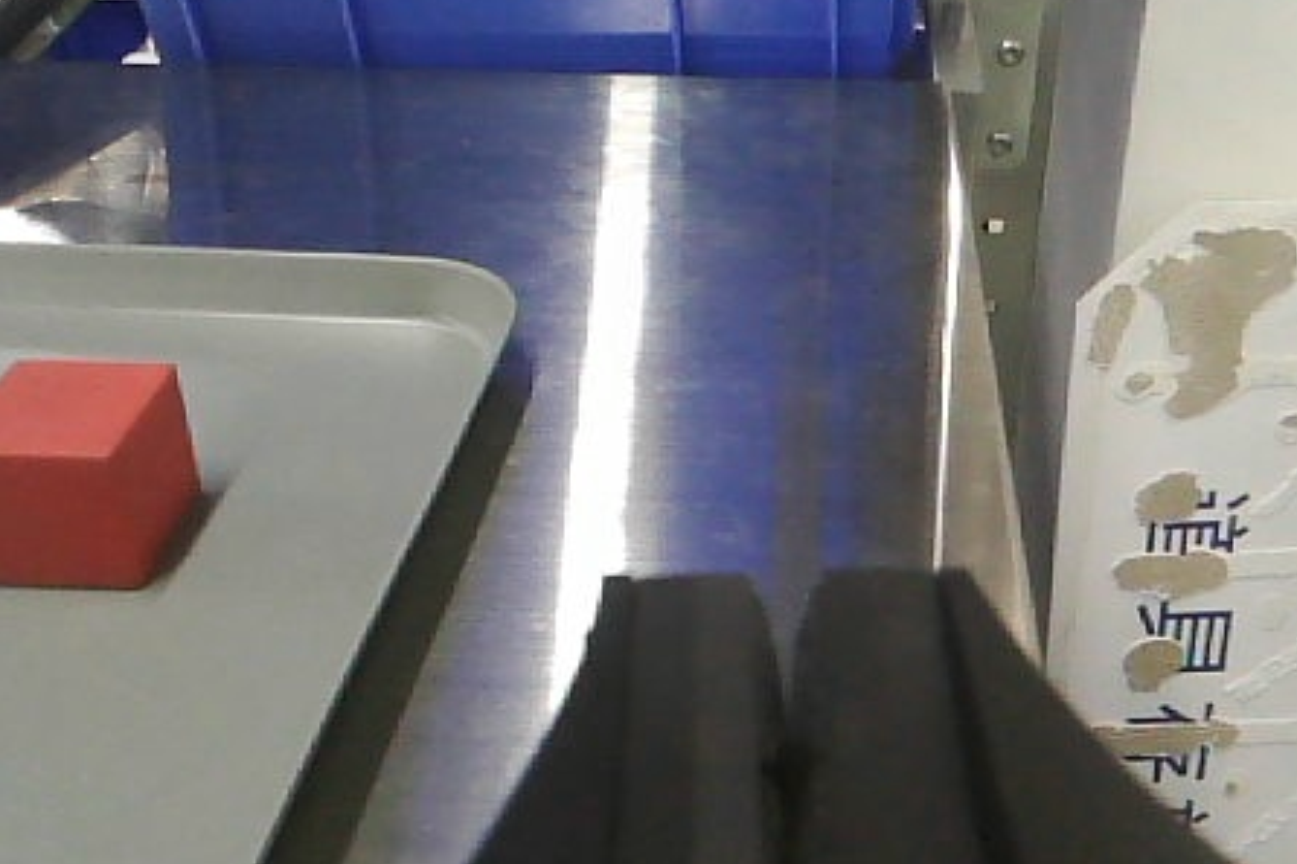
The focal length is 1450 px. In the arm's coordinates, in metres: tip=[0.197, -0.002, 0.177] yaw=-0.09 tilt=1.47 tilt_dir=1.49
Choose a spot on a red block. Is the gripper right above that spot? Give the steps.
Red block: at (68, 469)
Going straight down, the gripper lands at: (789, 647)
Offset right in the image: about -0.150 m
Offset up in the image: about 0.160 m
Image right, in the arm's axes = (cos(yaw), sin(yaw)) = (cos(-0.09), sin(-0.09)) = (0.996, -0.090)
Image up, in the arm's axes = (-sin(yaw), cos(yaw)) = (0.090, 0.996)
Move = offset right * image right + offset up * image up = -0.150 * (0.996, -0.090) + 0.160 * (0.090, 0.996) = (-0.135, 0.173) m
Target = tip + move = (0.197, -0.002) + (-0.135, 0.173) = (0.062, 0.171) m
Distance to move = sqrt((-0.135)^2 + 0.173^2) = 0.219 m
Lined up (within 0.02 m)? 0.219 >= 0.02, so no
